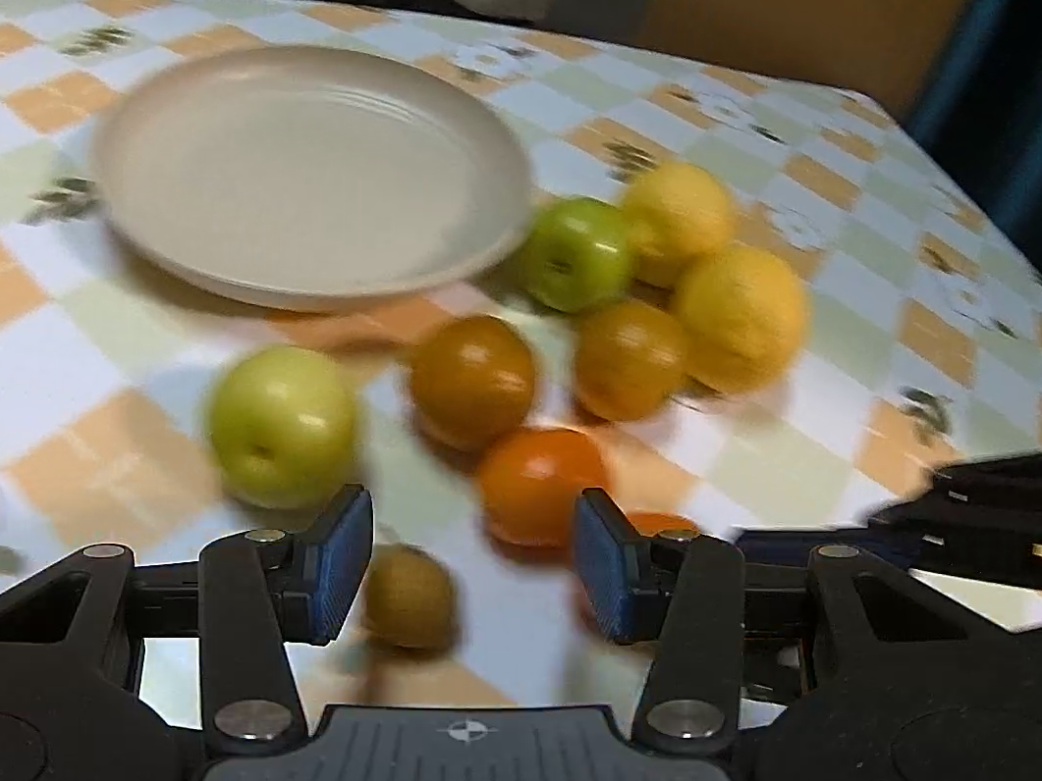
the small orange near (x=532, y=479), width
4 centimetres
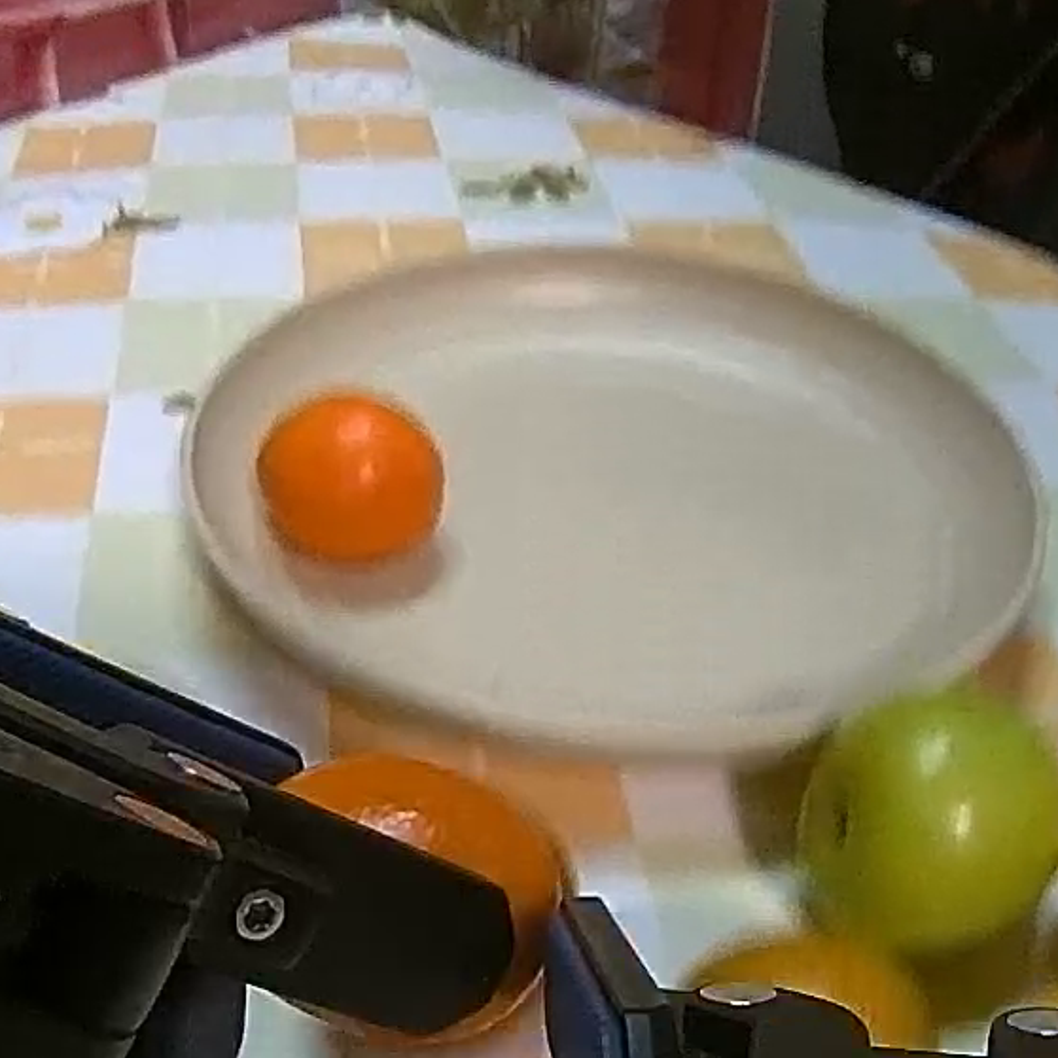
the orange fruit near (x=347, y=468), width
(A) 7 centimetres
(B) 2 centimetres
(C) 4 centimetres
C
